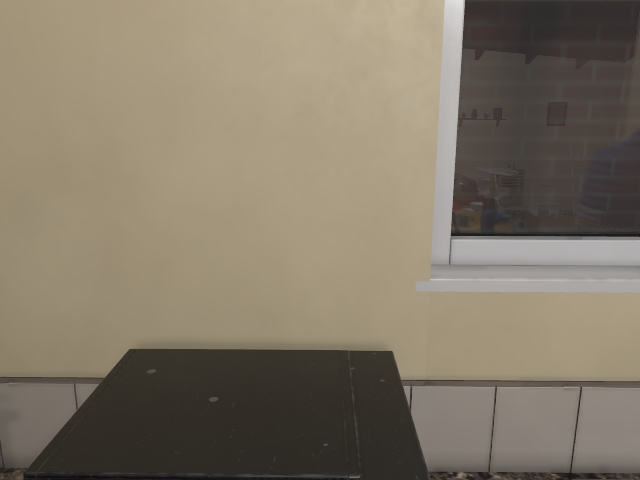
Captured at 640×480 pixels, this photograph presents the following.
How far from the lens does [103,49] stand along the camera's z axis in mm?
806

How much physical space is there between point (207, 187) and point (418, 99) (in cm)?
36.7

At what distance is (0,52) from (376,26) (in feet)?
1.918

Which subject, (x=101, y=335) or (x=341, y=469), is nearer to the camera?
(x=341, y=469)

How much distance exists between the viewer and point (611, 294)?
0.888 meters

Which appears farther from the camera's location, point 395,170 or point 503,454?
point 503,454

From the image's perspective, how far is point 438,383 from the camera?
924 millimetres

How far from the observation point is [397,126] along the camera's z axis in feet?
2.717

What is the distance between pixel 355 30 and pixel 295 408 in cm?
56.1

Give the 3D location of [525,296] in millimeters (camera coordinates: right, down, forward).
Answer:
(352, 97, 890)

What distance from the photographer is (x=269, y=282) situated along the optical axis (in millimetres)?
889

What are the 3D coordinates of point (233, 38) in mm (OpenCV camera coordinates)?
(-133, -310, 801)

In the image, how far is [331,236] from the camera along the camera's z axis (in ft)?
2.853

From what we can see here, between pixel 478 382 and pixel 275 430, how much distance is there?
442 mm

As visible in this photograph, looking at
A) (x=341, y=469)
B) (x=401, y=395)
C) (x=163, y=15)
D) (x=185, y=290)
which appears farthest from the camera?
(x=185, y=290)

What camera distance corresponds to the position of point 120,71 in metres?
0.813

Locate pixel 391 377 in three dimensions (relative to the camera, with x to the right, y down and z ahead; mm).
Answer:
(106, 203, 768)

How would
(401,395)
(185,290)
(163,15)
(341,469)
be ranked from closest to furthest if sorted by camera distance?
(341,469)
(401,395)
(163,15)
(185,290)

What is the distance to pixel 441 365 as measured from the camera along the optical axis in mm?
920

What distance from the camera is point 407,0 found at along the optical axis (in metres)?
0.786

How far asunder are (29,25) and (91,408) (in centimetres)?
58.2

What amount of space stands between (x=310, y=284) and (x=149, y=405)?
32.3 centimetres

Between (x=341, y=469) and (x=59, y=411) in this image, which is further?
(x=59, y=411)
